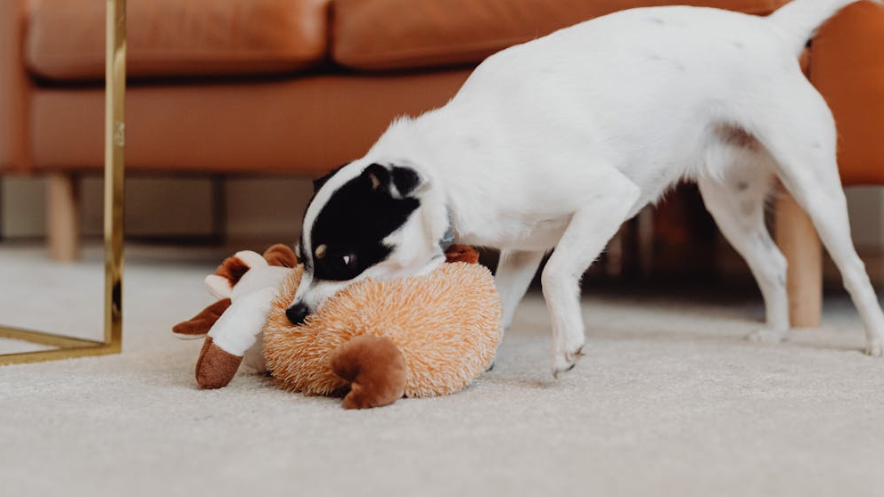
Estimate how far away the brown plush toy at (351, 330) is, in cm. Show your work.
Opposite edges: (172, 330), (502, 334)
Actual span ≈ 33.0 cm
Span in pixels = √((502 − 172)² + (334 − 330)²) = 330 px
Focal length ≈ 1190 px
Depth = focal length × actual span / span in pixels = 1190 × 33.0 / 330 = 119.0 cm
